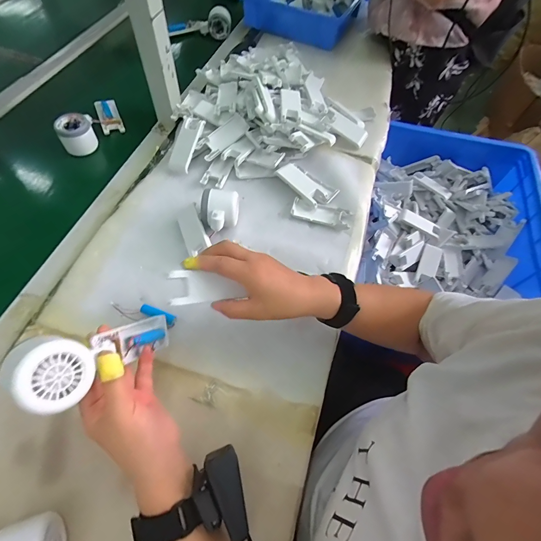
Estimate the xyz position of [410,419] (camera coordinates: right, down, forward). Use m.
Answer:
(0.122, 0.130, 0.280)

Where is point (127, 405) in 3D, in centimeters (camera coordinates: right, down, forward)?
(-12.7, 12.0, 28.5)

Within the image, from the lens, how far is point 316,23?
0.756 meters

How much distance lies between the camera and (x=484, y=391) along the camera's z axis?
9.52 inches

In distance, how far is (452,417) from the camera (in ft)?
0.814

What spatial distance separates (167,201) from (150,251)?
10.1 cm

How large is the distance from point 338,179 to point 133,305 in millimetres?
414

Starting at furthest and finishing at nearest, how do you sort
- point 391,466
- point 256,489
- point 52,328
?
1. point 52,328
2. point 256,489
3. point 391,466

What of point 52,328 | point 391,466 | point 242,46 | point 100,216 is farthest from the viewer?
point 242,46

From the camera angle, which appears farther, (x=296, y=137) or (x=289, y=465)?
(x=296, y=137)

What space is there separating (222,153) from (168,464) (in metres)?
0.485

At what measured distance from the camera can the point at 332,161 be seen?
61.9 cm

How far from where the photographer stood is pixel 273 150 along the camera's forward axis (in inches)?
23.09

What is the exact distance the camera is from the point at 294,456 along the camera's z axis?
1.263 ft

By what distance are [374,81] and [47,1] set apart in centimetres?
100.6

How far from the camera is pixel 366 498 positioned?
272 mm

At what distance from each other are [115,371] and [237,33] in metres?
0.874

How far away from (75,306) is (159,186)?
24.1 cm

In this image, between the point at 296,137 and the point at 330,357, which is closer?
the point at 330,357

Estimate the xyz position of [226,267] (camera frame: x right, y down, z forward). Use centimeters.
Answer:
(-4.8, -0.3, 34.8)

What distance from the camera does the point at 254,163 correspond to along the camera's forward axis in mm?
590

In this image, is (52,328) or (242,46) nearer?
(52,328)

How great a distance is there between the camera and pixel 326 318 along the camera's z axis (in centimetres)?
37.8
